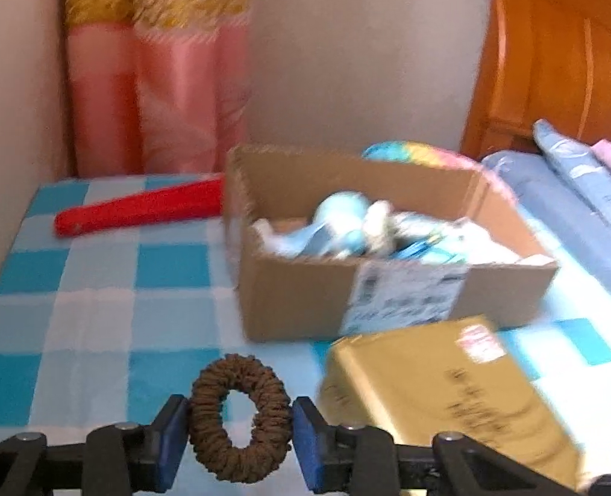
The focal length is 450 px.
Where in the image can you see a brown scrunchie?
(241, 418)

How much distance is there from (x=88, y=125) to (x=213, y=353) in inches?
15.76

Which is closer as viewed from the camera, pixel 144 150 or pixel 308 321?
pixel 308 321

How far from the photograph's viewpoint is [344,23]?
1.035m

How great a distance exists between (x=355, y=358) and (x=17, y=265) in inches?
10.44

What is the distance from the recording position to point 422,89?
1183mm

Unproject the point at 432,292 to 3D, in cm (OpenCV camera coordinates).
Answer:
(8.0, 2.6, 27.2)

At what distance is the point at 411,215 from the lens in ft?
1.153

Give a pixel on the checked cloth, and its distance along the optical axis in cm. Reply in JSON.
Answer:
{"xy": [102, 311], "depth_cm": 27.0}

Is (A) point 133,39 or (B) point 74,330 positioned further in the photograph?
(A) point 133,39

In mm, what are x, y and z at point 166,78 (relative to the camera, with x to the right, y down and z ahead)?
(-145, -188, 446)

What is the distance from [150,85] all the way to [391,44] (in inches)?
32.68

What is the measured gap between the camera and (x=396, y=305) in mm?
273

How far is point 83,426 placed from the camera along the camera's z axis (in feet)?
0.648

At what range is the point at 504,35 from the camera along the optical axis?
3.186 ft

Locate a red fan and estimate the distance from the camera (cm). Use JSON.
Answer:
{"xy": [138, 209], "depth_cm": 36.0}

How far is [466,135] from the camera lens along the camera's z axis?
1.171m

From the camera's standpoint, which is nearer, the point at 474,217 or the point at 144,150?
the point at 474,217

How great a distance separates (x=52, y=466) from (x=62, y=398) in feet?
0.516

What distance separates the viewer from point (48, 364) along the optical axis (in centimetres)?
22.5
